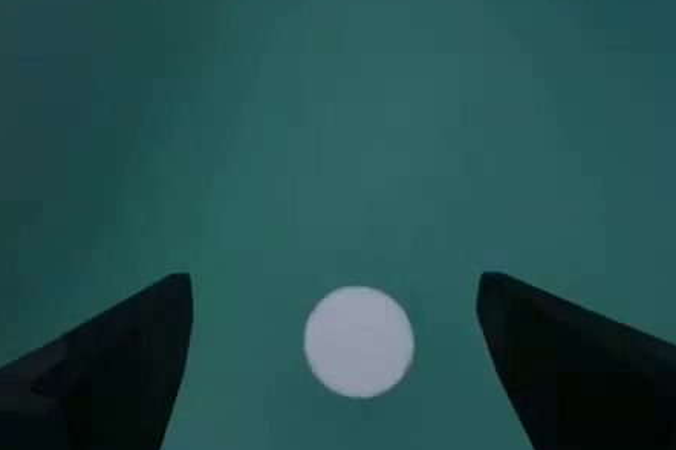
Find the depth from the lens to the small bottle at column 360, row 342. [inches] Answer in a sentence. From where the picture was taken, the small bottle at column 360, row 342 is about 5.8 in away.
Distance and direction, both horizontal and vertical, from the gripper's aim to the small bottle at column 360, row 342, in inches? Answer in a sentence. Aiming the tool tip at the small bottle at column 360, row 342 without moving forward requires 0.4 in to the right and 1.2 in down.
